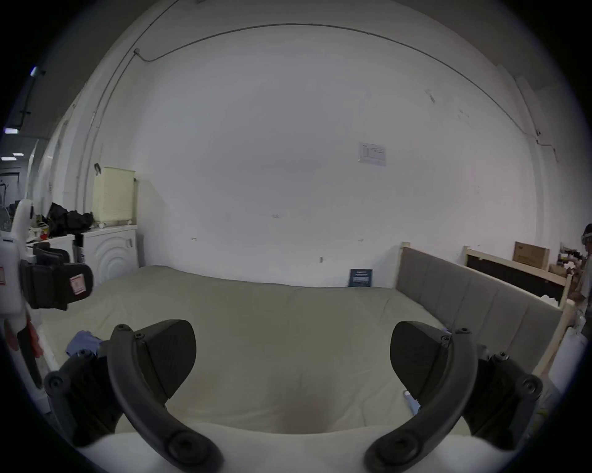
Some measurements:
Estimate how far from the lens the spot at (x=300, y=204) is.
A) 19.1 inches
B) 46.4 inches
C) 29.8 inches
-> B) 46.4 inches
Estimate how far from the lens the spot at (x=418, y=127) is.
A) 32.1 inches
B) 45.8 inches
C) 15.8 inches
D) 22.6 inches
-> B) 45.8 inches
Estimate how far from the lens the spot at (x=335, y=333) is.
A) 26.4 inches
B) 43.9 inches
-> A) 26.4 inches
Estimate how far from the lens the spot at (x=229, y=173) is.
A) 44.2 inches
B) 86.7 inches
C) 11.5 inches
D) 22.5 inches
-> A) 44.2 inches
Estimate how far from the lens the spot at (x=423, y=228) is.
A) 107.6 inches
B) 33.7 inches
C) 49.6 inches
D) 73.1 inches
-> C) 49.6 inches
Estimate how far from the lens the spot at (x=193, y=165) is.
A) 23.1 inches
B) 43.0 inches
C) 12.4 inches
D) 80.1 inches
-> B) 43.0 inches
